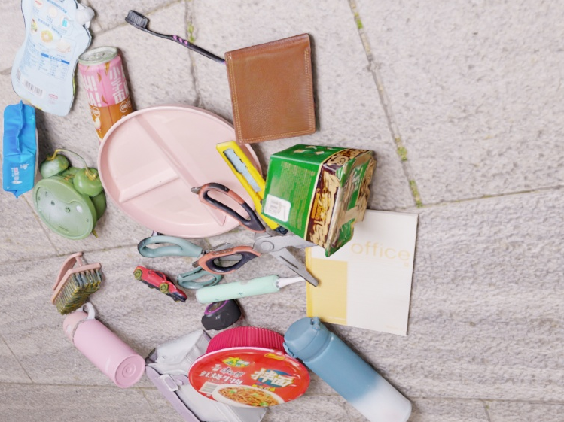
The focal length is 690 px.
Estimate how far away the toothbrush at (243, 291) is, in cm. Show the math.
Edges: (195, 296), (304, 278)
Actual span across the view ≈ 16.7 cm
Apparent span = sqrt((304 - 195)^2 + (296 - 278)^2) = 110 px
Distance from the camera = focal length * actual span / apparent span = 690 * 16.7 / 110 = 104.8 cm
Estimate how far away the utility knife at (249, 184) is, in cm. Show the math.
Edges: (226, 142), (284, 233)
Actual span across the view ≈ 14.0 cm
Apparent span = sqrt((284 - 226)^2 + (233 - 142)^2) = 108 px
Distance from the camera = focal length * actual span / apparent span = 690 * 14.0 / 108 = 89.4 cm
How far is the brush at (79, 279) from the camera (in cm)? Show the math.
Edges: (94, 262), (62, 314)
Actual span across the view ≈ 11.0 cm
Apparent span = sqrt((94 - 62)^2 + (314 - 262)^2) = 61 px
Distance from the camera = focal length * actual span / apparent span = 690 * 11.0 / 61 = 124.4 cm
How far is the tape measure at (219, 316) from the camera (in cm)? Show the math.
Edges: (203, 315), (242, 314)
Actual span across the view ≈ 6.3 cm
Apparent span = sqrt((242 - 203)^2 + (315 - 314)^2) = 39 px
Distance from the camera = focal length * actual span / apparent span = 690 * 6.3 / 39 = 111.5 cm
